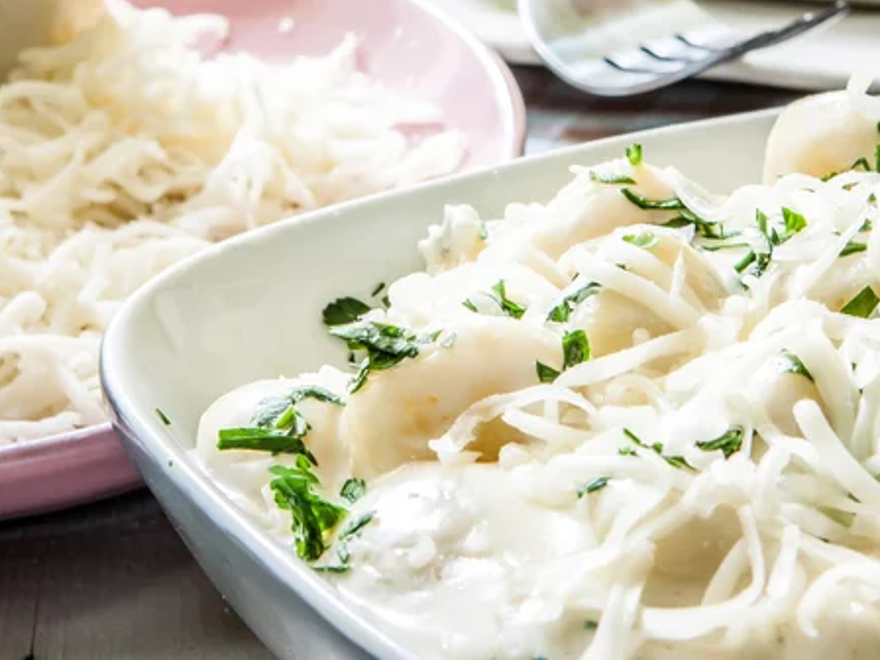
How far is the gnocchi piece located at (444, 391) from where the picture was taken? I need it in millimetres. Roughly is fine.
271 mm.
